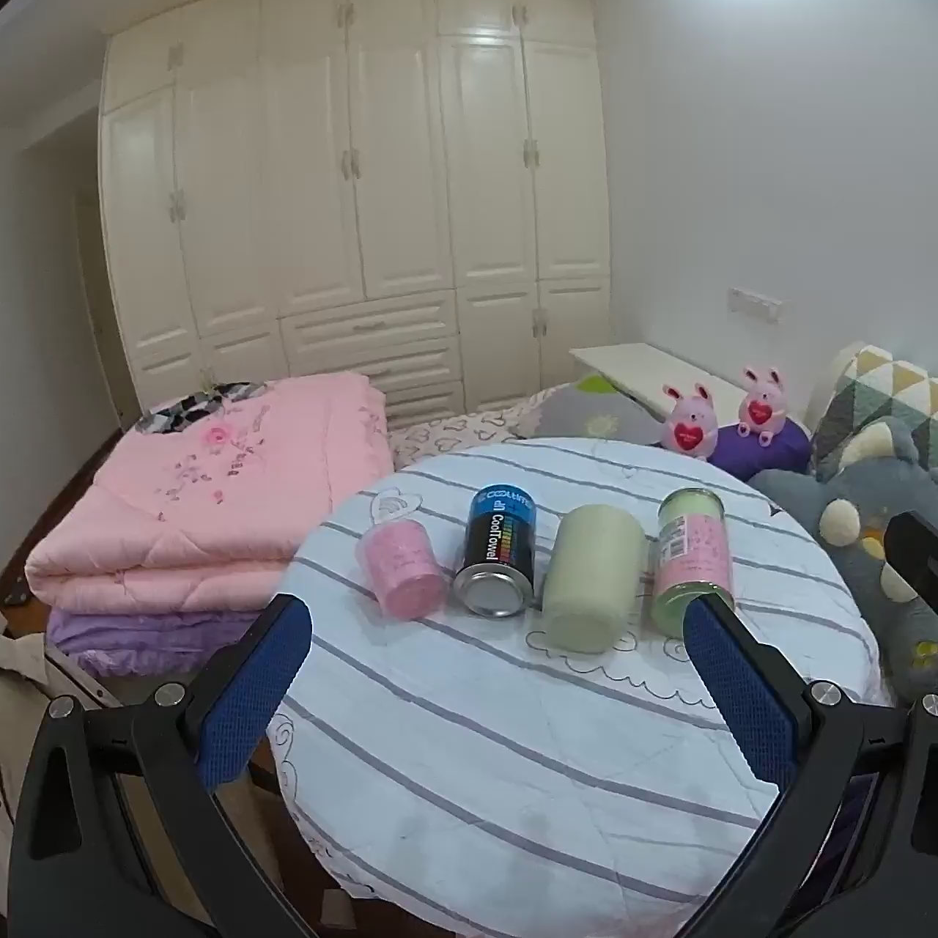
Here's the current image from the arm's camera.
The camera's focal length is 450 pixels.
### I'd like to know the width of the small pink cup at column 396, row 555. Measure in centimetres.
5.5 cm

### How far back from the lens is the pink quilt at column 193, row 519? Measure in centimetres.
75.4 cm

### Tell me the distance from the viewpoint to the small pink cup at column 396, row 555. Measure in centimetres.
35.5 cm

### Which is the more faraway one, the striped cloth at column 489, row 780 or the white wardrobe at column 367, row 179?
the white wardrobe

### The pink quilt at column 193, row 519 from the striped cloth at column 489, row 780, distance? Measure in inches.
31.4 in

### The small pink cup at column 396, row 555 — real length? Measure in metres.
0.085 m

